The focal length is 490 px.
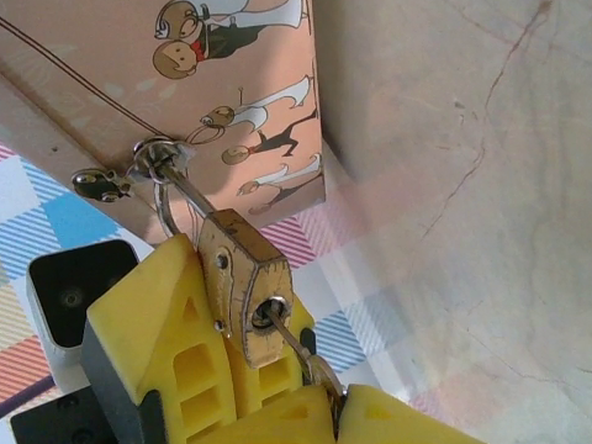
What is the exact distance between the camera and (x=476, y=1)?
7.7cm

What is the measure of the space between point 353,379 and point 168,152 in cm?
65.5

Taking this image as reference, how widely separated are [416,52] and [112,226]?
2.379ft

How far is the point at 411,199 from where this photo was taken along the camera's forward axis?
155mm

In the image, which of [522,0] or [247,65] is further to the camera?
[247,65]

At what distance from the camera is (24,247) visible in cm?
75.6

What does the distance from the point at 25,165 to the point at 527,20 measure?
2.738 ft

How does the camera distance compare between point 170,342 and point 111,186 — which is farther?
point 111,186

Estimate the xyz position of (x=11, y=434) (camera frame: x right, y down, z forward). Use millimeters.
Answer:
(-420, 316, 733)

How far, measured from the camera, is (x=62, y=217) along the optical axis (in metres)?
0.761

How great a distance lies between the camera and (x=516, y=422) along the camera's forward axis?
0.518 feet

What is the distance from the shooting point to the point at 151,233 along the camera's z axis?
7.70 inches

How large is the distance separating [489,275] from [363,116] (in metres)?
0.071

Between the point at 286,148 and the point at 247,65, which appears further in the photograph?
the point at 286,148

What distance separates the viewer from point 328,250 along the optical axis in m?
0.488

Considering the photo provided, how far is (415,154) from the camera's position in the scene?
13.4cm

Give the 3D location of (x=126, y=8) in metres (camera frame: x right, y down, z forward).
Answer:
(-0.038, -0.048, 0.111)

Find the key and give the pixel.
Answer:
(296, 341)

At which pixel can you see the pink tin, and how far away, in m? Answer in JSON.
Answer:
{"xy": [123, 43], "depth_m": 0.119}
